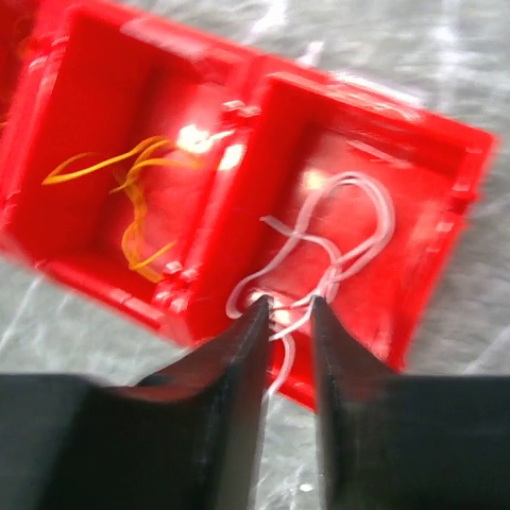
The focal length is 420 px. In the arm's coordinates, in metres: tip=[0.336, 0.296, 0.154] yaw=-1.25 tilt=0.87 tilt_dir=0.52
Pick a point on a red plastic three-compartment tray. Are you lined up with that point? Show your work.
Red plastic three-compartment tray: at (75, 77)
Where the gripper would land if it went straight down: (348, 276)
Error right in the picture: about -0.150 m
Error up in the picture: about 0.120 m
Picture right, in the arm's axes = (cos(yaw), sin(yaw)) = (cos(-1.25), sin(-1.25)) = (0.315, -0.949)
Picture up, in the arm's axes = (-sin(yaw), cos(yaw)) = (0.949, 0.315)
Move = error right * picture right + error up * picture up = -0.150 * (0.315, -0.949) + 0.120 * (0.949, 0.315) = (0.067, 0.180) m
New position = tip + move = (0.336, 0.296) + (0.067, 0.180) = (0.403, 0.476) m
Length of the move = sqrt(0.067^2 + 0.180^2) = 0.192 m
Lined up (within 0.02 m)? 0.192 >= 0.02, so no
